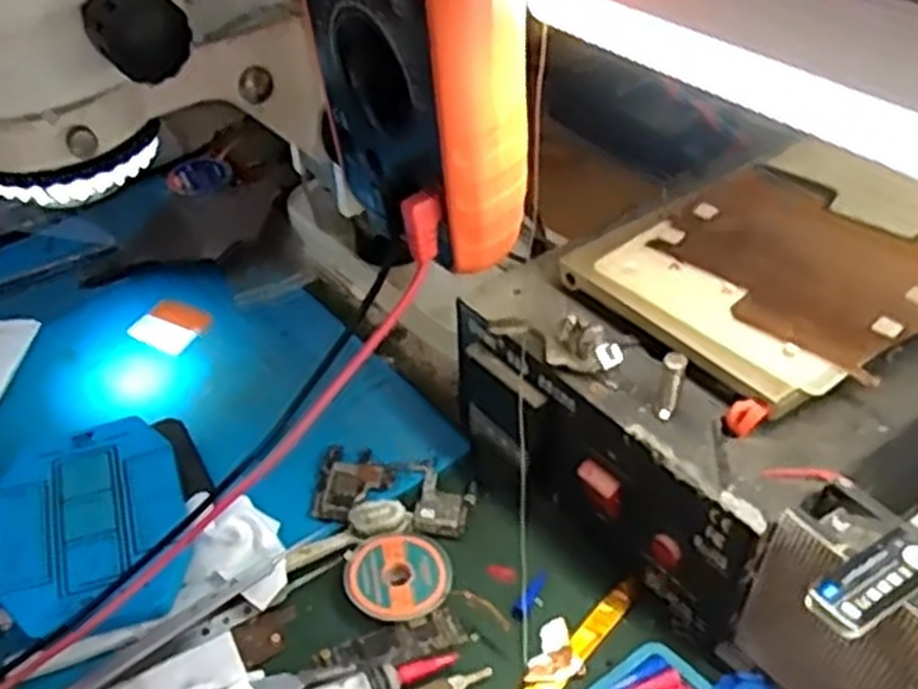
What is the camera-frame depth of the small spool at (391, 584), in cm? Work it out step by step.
Edges: (342, 578), (452, 578)
True span across the view: about 4.8 cm
Apparent span = 452 - 342 = 110 px
Focal length: about 920 px
Depth = focal length * true span / apparent span = 920 * 4.8 / 110 = 40.1 cm
